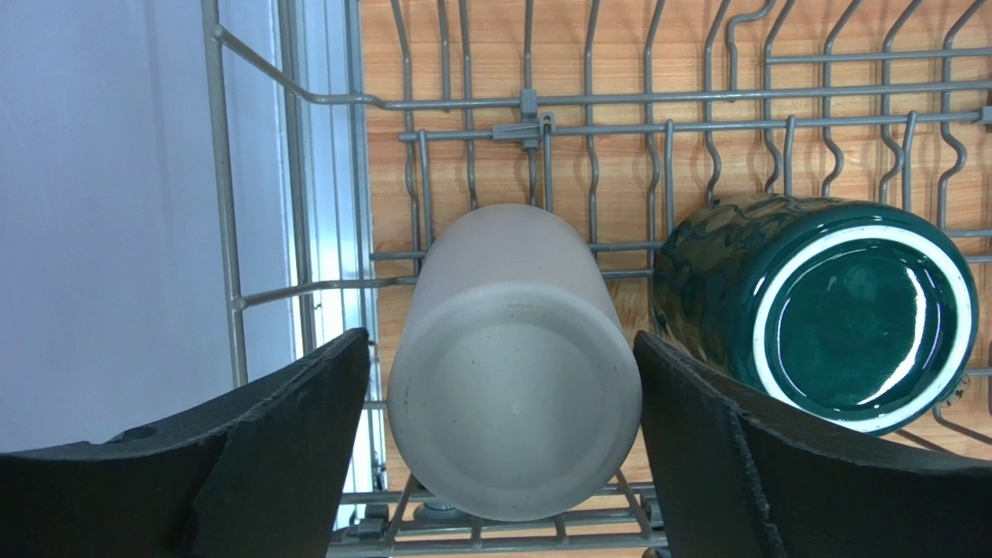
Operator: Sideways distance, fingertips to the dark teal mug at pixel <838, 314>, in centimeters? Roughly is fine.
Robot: 11 cm to the right
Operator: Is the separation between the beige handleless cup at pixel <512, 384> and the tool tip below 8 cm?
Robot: yes
